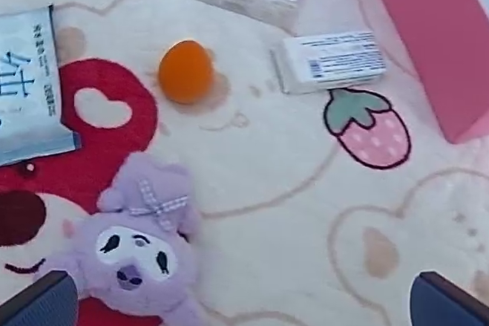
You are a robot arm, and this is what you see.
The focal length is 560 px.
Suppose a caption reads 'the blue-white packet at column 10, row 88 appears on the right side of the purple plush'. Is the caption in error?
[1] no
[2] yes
2
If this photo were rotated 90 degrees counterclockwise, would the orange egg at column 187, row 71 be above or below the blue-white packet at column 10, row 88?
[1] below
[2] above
2
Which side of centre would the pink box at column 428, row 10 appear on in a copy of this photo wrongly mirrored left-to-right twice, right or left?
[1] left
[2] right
2
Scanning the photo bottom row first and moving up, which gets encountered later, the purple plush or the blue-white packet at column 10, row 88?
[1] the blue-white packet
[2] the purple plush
1
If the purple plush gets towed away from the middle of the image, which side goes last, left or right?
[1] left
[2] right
2
